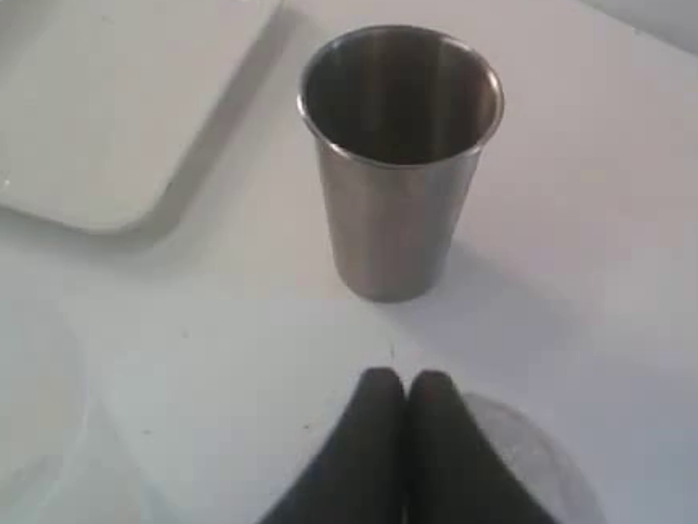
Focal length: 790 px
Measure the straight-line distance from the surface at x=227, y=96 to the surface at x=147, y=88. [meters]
0.049
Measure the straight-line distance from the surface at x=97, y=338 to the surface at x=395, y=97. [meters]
0.190
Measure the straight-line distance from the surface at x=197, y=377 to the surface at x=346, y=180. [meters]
0.135
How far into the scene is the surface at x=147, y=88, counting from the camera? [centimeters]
50.7
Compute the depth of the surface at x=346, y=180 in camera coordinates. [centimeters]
32.5
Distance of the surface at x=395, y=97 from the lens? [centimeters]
36.8
